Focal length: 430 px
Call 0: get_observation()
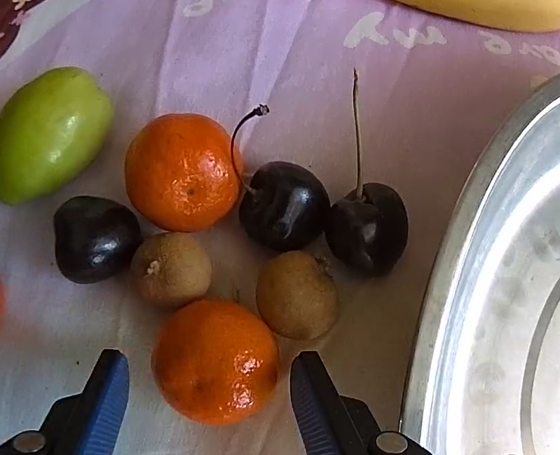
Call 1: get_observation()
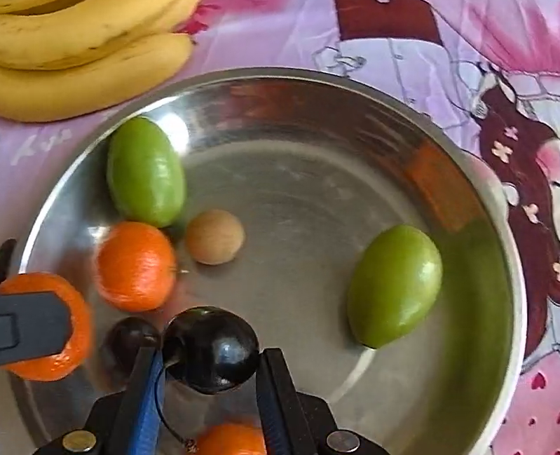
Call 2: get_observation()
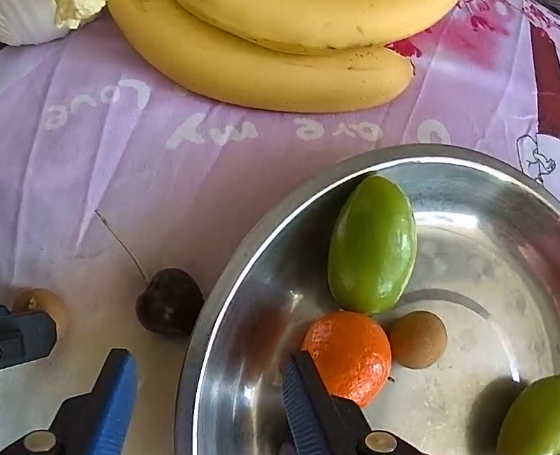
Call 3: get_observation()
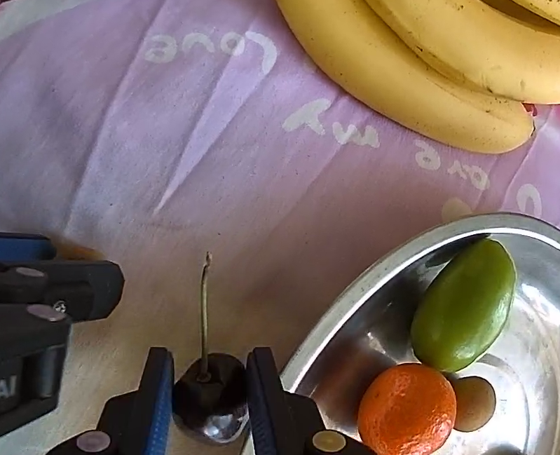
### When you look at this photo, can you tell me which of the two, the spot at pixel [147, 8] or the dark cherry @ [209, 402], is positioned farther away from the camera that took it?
the spot at pixel [147, 8]

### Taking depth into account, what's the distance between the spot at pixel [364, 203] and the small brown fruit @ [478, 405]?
approximately 10.3 centimeters

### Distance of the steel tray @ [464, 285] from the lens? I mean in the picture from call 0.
approximately 12.2 centimeters

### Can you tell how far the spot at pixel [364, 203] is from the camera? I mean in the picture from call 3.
approximately 18.4 centimeters

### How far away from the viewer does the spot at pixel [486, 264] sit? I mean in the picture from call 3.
approximately 15.5 centimeters

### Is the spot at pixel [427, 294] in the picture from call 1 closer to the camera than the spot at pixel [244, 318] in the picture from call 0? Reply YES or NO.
NO

